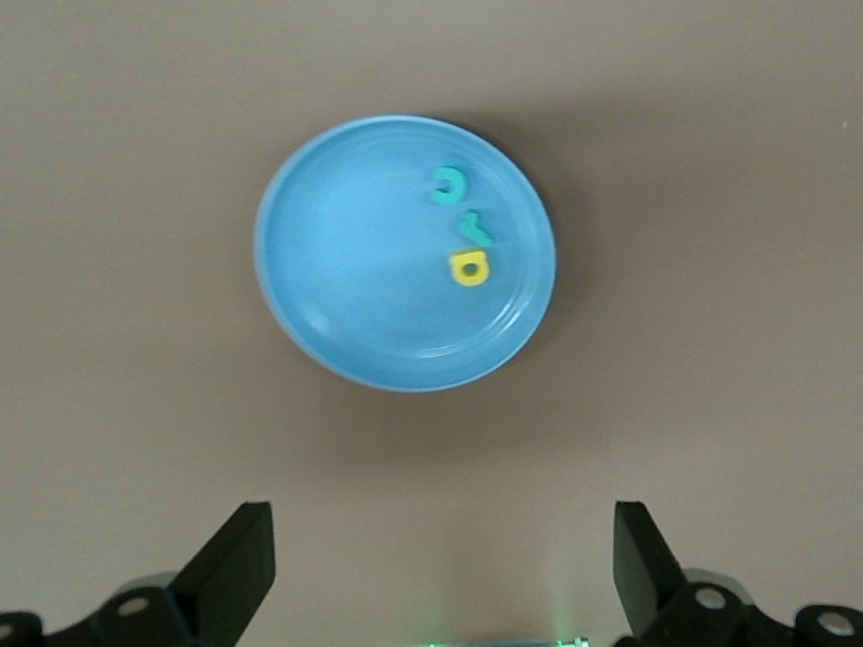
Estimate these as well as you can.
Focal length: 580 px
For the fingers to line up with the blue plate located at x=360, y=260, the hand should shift 76 millimeters to the left.
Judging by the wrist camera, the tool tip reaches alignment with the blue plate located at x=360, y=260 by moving up.
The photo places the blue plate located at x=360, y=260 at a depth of 406 millimeters.
